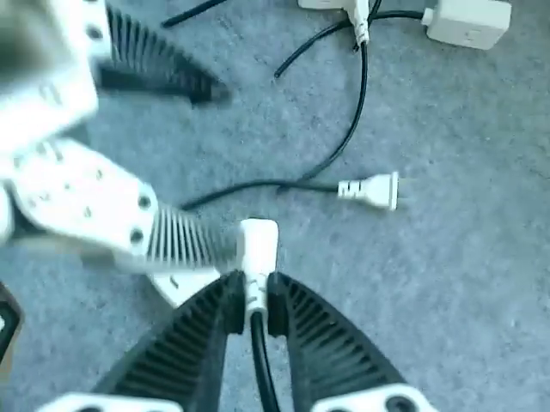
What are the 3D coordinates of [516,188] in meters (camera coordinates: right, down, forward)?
(0.165, -0.013, 0.276)

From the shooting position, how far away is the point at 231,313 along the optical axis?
109 millimetres

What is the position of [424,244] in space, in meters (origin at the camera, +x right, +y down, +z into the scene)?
(0.093, 0.025, 0.259)

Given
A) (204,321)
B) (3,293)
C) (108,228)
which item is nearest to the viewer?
(204,321)

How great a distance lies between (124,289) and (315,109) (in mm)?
169

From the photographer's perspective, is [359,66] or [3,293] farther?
[359,66]

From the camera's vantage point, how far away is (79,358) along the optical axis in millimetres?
219

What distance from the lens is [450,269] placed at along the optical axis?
0.258m

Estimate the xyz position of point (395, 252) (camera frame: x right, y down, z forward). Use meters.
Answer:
(0.073, 0.031, 0.255)

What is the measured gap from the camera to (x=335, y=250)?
0.822 feet

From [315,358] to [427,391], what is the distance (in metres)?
0.189

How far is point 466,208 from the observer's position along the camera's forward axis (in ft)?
0.879

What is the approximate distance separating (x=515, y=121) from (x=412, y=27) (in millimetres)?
103

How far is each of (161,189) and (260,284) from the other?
142mm

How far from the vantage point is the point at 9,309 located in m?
0.218

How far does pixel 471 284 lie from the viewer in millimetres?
258

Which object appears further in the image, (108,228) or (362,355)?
(108,228)

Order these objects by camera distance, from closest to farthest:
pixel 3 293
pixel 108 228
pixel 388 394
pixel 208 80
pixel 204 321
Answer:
pixel 388 394 < pixel 204 321 < pixel 108 228 < pixel 208 80 < pixel 3 293

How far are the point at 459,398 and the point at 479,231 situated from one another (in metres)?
0.108

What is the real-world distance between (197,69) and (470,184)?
205 millimetres

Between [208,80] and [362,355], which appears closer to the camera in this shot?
[362,355]

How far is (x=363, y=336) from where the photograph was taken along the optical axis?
3.69 inches

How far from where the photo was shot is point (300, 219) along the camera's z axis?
0.825 ft
